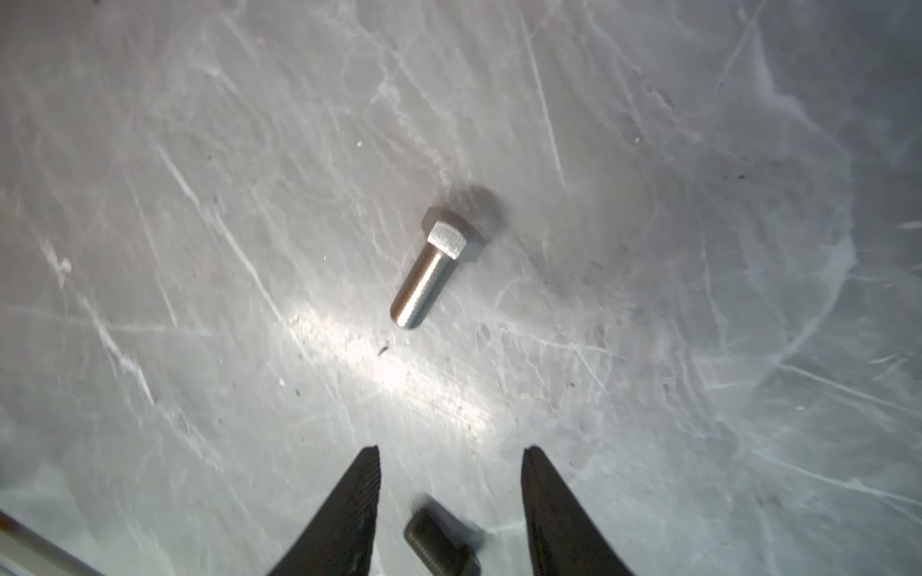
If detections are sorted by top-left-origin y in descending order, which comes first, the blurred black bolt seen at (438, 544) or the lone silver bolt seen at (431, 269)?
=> The blurred black bolt
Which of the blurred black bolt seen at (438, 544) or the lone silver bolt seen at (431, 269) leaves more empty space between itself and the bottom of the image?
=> The lone silver bolt
